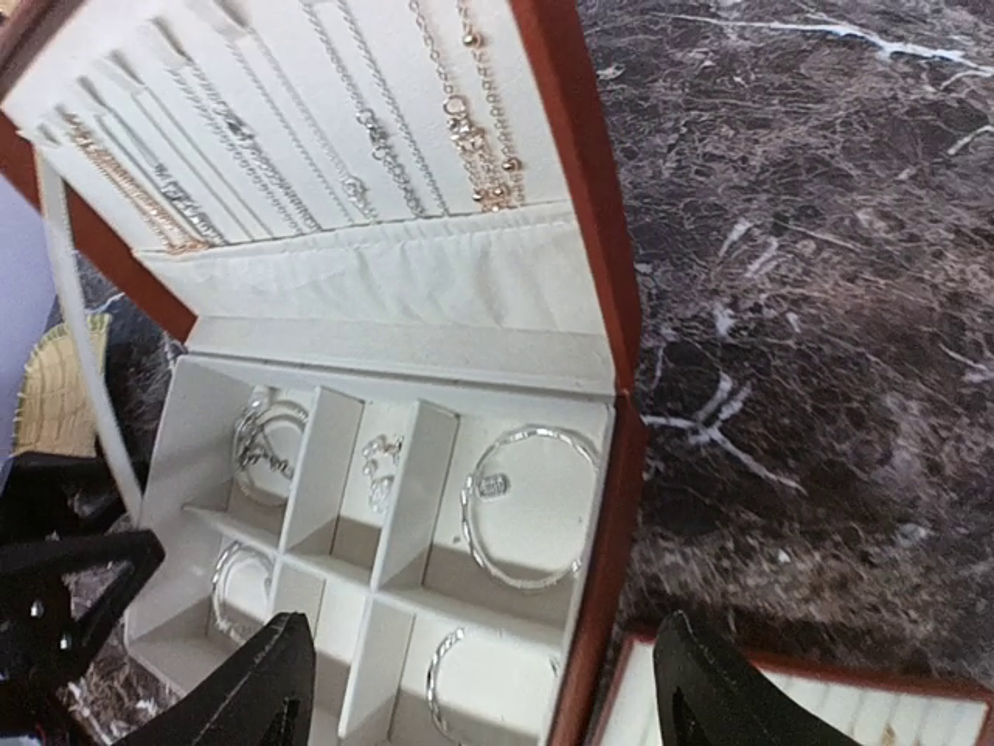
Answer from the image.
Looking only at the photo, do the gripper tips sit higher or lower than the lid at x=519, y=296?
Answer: lower
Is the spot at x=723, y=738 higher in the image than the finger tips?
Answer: no
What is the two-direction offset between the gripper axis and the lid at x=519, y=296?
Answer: 0.4 inches right, 1.5 inches up
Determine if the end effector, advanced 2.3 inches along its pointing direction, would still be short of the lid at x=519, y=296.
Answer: yes
